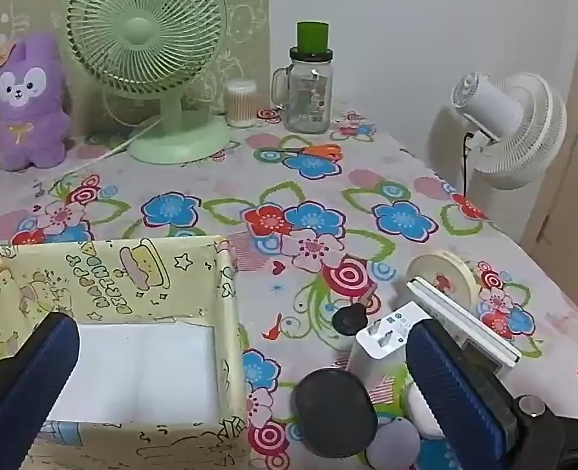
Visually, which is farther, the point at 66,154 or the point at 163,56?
the point at 66,154

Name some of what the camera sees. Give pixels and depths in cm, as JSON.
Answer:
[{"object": "floppy yellow printed fabric box", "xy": [114, 333], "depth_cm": 31.6}]

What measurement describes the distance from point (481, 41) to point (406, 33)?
25.4 cm

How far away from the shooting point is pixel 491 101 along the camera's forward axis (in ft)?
2.438

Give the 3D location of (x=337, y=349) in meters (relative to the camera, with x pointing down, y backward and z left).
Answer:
(0.098, -0.332, -0.043)

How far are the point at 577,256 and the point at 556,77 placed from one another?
61.6cm

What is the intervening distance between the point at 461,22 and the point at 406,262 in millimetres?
710

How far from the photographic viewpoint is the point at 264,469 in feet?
0.805

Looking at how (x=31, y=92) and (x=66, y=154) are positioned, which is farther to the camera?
(x=66, y=154)

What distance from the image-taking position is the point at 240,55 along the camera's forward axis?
2.236 ft

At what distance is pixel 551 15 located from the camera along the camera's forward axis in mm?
868

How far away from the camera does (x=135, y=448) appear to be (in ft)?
0.560

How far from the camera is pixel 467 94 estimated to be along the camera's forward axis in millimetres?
762

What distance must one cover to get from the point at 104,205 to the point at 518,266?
527 millimetres

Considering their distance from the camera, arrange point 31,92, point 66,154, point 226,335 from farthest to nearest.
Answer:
point 66,154 → point 31,92 → point 226,335

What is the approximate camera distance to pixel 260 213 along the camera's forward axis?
481 millimetres

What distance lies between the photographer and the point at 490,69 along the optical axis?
0.908m

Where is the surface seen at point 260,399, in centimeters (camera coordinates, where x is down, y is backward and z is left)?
(12.8, -29.1, 1.9)
